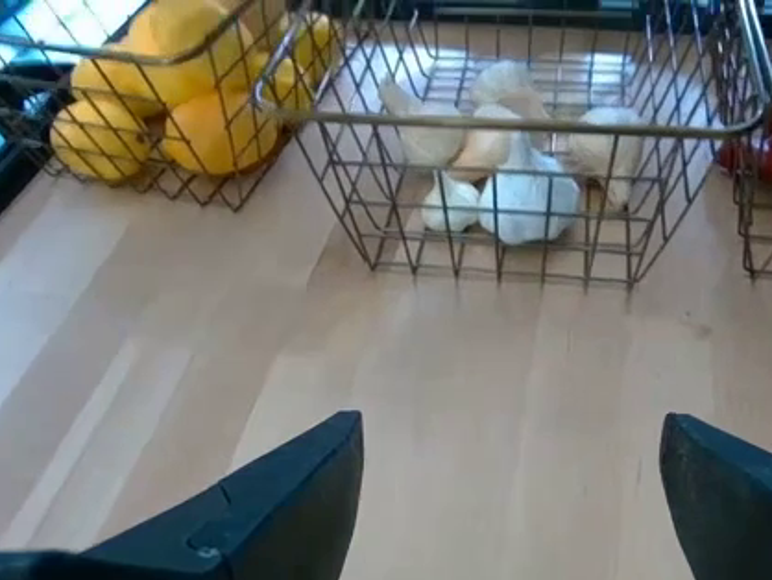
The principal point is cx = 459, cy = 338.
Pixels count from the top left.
camera frame (x forward, y left, z up): where is the garlic bulb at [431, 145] relative to the fingertip point, in inches? Answer: (10.7, 1.1, 5.6)
Please determine the vector pointing from the gripper's fingertips to the lemon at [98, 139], with components in inches along the camera axes (x forward, y left, z up). Answer: (11.2, 9.9, 5.9)
